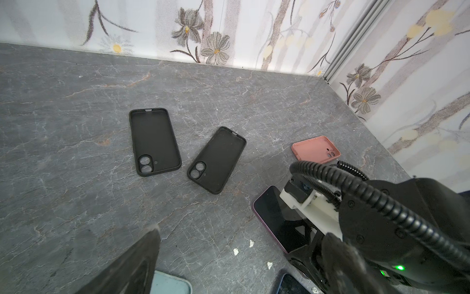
For someone behind the camera facing the same way, is the black case @ (154, 141) on their right-hand side? no
Would shoving the pink case @ (315, 153) rightward bring it closer to the middle of the picture? no
To keep a napkin apart from the pink case @ (315, 153), which side of the photo, left or right, should it be placed on? left
